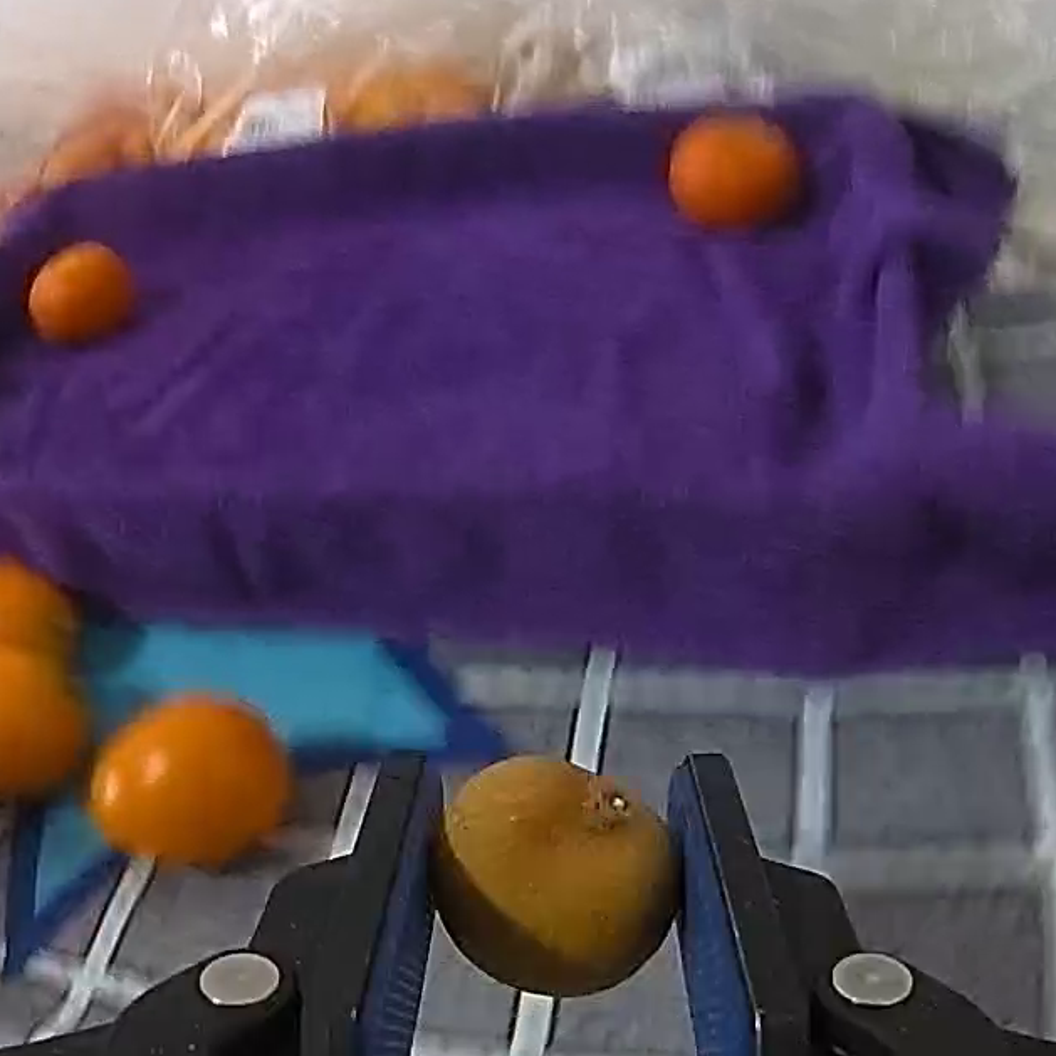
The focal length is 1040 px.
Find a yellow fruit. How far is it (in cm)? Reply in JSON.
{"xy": [556, 875], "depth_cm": 9.2}
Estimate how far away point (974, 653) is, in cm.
18.6
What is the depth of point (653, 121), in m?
0.335
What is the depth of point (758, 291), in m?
0.285
